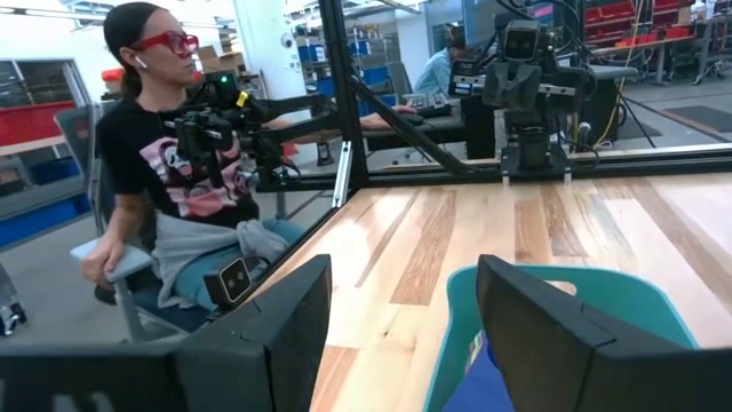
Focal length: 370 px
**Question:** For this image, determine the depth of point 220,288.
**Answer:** 17.4 in

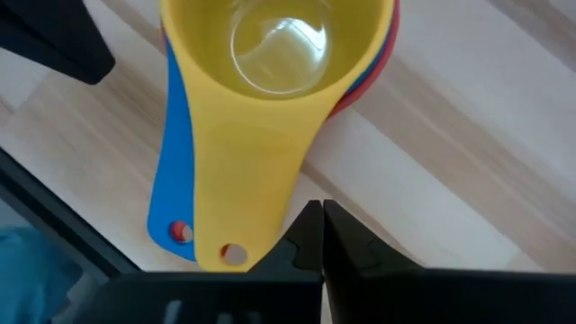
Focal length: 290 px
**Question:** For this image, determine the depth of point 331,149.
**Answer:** 6.0 in

